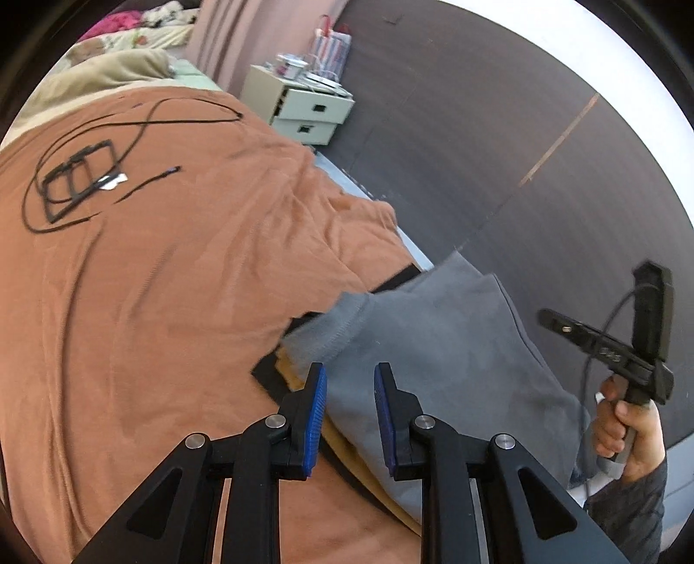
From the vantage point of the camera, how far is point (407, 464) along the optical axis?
6.3 cm

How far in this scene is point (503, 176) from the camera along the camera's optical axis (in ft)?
2.710

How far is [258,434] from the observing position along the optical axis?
0.069 m

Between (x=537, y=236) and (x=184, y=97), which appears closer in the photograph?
(x=184, y=97)

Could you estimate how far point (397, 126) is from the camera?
1009mm

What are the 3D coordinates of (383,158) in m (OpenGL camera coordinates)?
(0.169, 0.670, -1.133)

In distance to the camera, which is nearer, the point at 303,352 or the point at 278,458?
the point at 278,458

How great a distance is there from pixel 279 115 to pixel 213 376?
1.102 meters

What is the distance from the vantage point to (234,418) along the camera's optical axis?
18.0 centimetres

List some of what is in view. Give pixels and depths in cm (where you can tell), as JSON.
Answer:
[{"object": "orange-brown bedspread", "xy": [174, 281], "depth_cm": 21.6}, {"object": "grey garment", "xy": [433, 329]}]

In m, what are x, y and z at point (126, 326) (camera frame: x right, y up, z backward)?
(-0.193, -0.023, -0.173)

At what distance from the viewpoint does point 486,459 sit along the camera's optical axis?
62mm

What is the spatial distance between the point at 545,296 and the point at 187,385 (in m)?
1.191

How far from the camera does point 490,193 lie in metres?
0.895

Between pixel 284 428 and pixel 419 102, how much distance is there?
1245mm

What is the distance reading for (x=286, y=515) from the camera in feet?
0.495

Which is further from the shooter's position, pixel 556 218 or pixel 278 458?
pixel 556 218

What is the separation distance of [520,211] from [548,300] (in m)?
0.383
